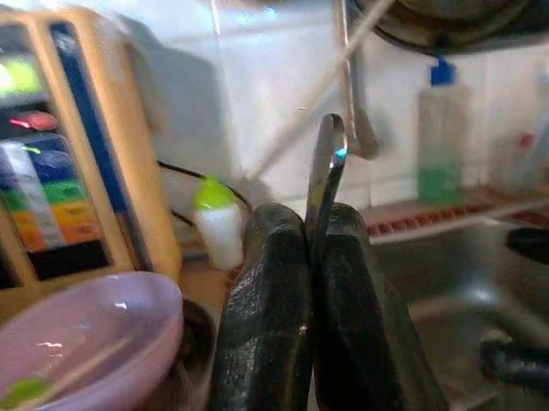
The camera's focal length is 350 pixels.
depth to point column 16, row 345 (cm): 26.1
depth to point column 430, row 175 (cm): 50.2
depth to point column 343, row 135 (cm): 6.7
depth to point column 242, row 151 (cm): 48.8
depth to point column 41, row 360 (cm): 26.0
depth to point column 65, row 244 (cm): 31.9
